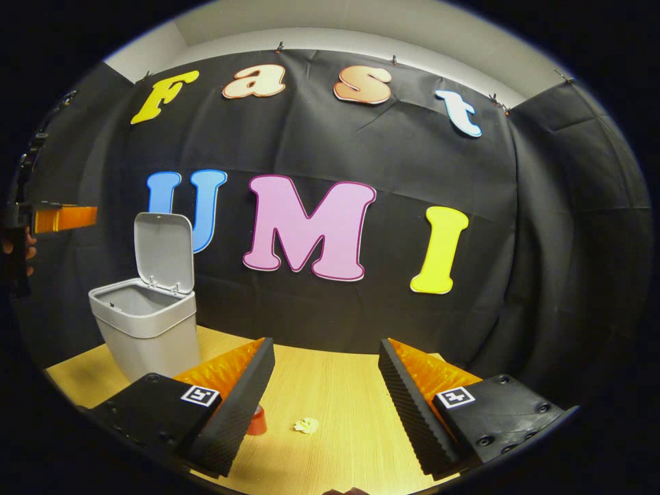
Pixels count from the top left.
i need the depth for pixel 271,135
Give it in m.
Estimated at 0.566 metres.
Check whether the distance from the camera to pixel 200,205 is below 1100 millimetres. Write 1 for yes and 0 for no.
1
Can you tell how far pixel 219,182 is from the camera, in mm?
Its depth is about 578 millimetres.
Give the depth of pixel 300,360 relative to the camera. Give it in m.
About 0.615 metres from the camera.
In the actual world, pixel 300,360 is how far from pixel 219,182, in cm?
I'd say 68.1 centimetres.
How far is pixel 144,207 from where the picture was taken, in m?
It's 0.560 metres away.
